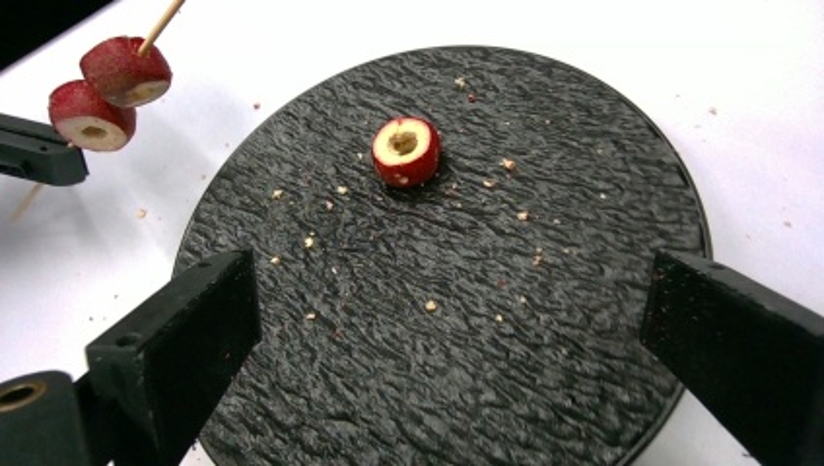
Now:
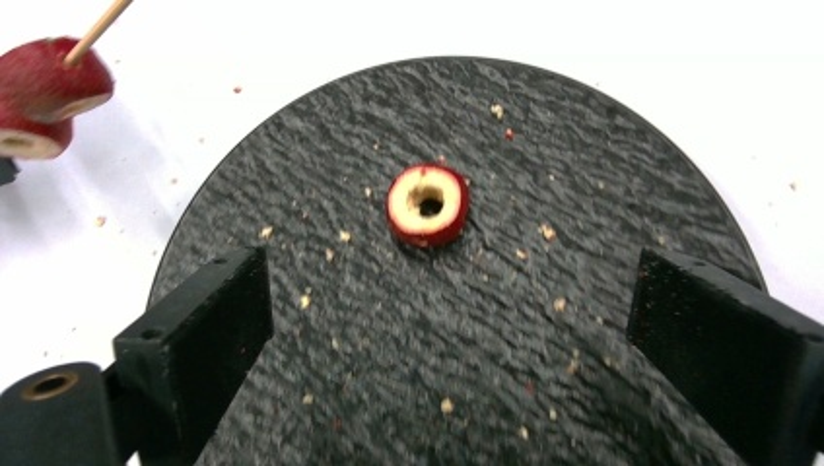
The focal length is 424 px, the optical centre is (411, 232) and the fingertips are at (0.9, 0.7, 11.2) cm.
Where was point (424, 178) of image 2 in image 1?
[401, 127]
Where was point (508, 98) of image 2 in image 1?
[467, 72]
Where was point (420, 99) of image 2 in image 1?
[399, 84]
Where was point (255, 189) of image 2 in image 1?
[267, 163]
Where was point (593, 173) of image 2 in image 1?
[540, 114]
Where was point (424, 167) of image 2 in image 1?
[400, 119]
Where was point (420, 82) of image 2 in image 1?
[398, 71]
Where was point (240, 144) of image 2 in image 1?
[255, 130]
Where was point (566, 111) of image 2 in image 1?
[514, 73]
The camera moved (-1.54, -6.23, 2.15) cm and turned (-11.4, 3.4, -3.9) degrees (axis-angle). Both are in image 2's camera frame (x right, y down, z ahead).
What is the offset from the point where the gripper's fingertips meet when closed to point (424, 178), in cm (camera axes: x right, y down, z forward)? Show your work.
In image 1: (401, 127)
Lens distortion: small
With the camera's turn undone = (401, 127) rotated by (11.4, -3.4, 3.9) degrees = (385, 30)
Shift in y = 30 − 178 = -148 px
Pixels from centre = 30 − 232 = -202 px
Depth = (focal length × move down − pixels from centre × move ahead) / shift = (424 × (-6.23) − (-202) × 2.15) / (-148) = (-2641.52 − (-434.3)) / (-148) = -2207.22 / (-148) = 14.9 cm
Right of the camera = (x − centre x) × depth / focal length = (424 − 411) × 14.9 / 424 = 0.5 cm
Down from the camera = (y − centre y) × depth / focal length = (178 − 232) × 14.9 / 424 = -1.9 cm
From the fingertips = (right, down, depth) − fingertips = (0.5, -1.9, 14.9) − (0.9, 0.7, 11.2) = (-0.4, -2.6, 3.7) cm
Would closing now pinch that exact spot? no
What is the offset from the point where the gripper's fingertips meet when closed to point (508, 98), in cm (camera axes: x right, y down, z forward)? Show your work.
In image 1: (467, 72)
Lens distortion: small
With the camera's turn undone = (467, 72) rotated by (11.4, -3.4, 3.9) degrees = (461, -28)
Shift in y = -28 − 98 = -126 px
Pixels from centre = -28 − 232 = -260 px
Depth = (focal length × move down − pixels from centre × move ahead) / shift = (424 × (-6.23) − (-260) × 2.15) / (-126) = (-2641.52 − (-559)) / (-126) = -2082.52 / (-126) = 16.5 cm
Right of the camera = (x − centre x) × depth / focal length = (508 − 411) × 16.5 / 424 = 3.8 cm
Down from the camera = (y − centre y) × depth / focal length = (98 − 232) × 16.5 / 424 = -5.2 cm
From the fingertips = (right, down, depth) − fingertips = (3.8, -5.2, 16.5) − (0.9, 0.7, 11.2) = (2.9, -5.9, 5.3) cm
Would closing now pinch that exact spot? no
